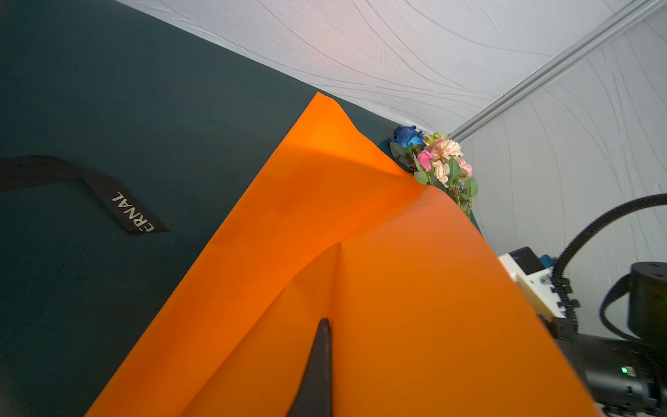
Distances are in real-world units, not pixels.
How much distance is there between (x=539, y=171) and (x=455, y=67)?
329 mm

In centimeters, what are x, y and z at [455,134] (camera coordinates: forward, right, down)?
(72.6, 38.4, -19.6)

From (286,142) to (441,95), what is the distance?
1.452 feet

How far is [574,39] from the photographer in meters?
0.515

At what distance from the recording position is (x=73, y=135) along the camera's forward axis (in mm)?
228

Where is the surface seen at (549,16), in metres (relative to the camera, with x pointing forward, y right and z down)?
(0.458, 0.430, -0.342)

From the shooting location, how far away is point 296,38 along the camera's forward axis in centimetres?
42.1

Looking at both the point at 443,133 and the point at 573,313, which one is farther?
the point at 443,133

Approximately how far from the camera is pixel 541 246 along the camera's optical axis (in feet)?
1.861

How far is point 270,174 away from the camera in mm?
335

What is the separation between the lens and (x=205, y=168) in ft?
0.942

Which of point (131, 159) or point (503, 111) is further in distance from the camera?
point (503, 111)

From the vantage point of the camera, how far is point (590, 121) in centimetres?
52.9

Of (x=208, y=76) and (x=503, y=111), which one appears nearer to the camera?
(x=208, y=76)

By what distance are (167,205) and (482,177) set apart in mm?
755

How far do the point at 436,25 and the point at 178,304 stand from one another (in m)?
0.568

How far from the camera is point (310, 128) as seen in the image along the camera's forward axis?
421mm

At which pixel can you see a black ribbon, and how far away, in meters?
(122, 205), 0.226 meters
